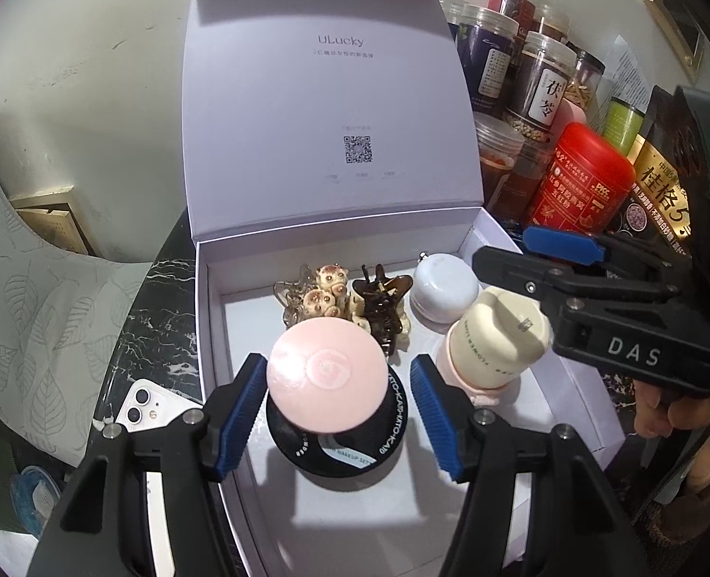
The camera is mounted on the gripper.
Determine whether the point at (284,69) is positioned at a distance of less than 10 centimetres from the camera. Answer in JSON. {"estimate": false}
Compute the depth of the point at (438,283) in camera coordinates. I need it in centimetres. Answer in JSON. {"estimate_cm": 19.3}
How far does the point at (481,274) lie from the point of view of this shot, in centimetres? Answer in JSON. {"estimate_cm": 13.7}
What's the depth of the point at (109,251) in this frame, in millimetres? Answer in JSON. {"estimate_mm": 554}
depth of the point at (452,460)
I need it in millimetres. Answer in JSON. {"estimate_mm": 68}
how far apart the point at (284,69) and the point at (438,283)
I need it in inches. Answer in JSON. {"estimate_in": 7.0}
